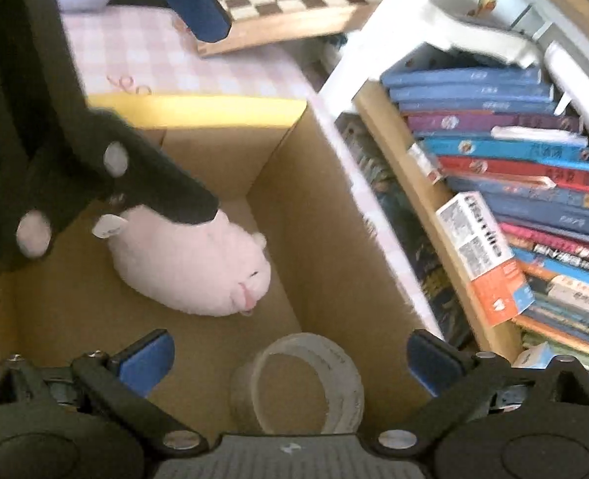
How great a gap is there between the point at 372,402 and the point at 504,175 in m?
0.30

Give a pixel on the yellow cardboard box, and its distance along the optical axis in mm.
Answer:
(213, 110), 210 mm

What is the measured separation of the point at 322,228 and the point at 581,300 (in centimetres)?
30.7

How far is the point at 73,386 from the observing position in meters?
0.07

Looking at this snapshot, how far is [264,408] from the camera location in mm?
236

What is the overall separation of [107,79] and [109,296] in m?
0.24

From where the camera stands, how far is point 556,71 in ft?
0.68

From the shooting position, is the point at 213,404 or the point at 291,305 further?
the point at 291,305

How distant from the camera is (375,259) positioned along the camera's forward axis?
0.21 meters

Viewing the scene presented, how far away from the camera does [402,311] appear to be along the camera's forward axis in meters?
0.20

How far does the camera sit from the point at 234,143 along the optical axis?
0.25 meters

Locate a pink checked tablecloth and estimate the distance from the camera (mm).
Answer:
(163, 61), 376 mm

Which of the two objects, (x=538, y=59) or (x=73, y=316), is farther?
(x=538, y=59)

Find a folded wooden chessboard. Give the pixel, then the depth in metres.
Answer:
(286, 9), 0.392 metres

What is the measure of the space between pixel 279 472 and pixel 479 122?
440 millimetres

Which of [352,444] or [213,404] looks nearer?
[352,444]

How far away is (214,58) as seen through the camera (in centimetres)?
42.0

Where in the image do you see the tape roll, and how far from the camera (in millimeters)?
(298, 385), 254 millimeters

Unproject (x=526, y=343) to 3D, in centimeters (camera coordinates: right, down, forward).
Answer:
(26.9, 11.9, 35.1)

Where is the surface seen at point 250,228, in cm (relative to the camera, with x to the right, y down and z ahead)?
(-3.8, -0.9, 31.2)

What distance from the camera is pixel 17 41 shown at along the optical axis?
4.6 cm

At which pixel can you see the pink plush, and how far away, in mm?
(202, 262), 210 mm
